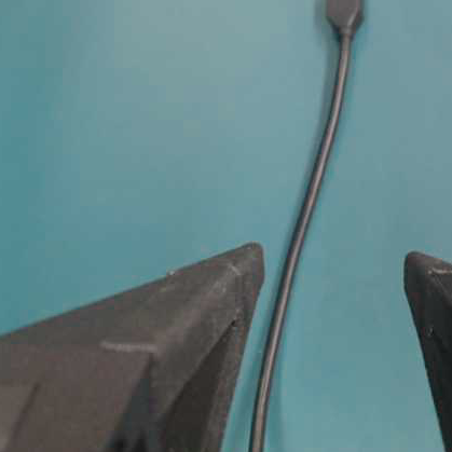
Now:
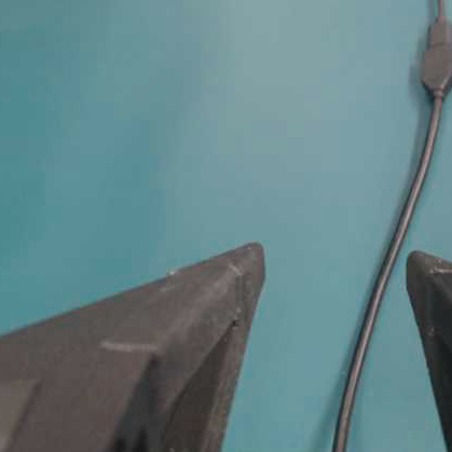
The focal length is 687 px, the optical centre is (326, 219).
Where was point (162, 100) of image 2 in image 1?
[40, 57]
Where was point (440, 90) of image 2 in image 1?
[348, 27]
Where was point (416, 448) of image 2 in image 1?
[340, 425]
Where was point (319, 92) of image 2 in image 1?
[216, 36]
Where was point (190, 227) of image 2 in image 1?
[82, 202]
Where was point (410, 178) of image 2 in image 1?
[320, 129]
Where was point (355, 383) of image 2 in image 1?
[271, 364]
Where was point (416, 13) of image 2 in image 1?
out of view
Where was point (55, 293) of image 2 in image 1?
out of view
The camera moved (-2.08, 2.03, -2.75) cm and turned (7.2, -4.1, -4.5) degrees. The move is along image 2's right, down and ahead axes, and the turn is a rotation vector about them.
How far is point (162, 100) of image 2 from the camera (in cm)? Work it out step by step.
In image 1: (40, 57)
Lens distortion: small
Corrected for the turn = (40, 57) rotated by (-7.2, 4.1, 4.5) degrees = (111, 130)
Shift in x = 111 - 162 = -51 px
Pixels from centre = 111 - 326 = -215 px
Depth = (focal length × move right - pixels from centre × move ahead) / shift = (687 × (-2.08) - (-215) × (-2.75)) / (-51) = (-1428.96 - 591.25) / (-51) = -2020.21 / (-51) = 39.6 cm
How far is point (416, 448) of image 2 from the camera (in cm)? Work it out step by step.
In image 1: (340, 425)
Lens distortion: small
Corrected for the turn = (340, 425) rotated by (-7.2, 4.1, 4.5) degrees = (371, 527)
Shift in y = 527 - 448 = 79 px
Pixels from centre = 527 - 219 = 308 px
Depth = (focal length × move down - pixels from centre × move ahead) / shift = (687 × 2.03 - 308 × (-2.75)) / 79 = (1394.61 - (-847)) / 79 = 2241.61 / 79 = 28.4 cm
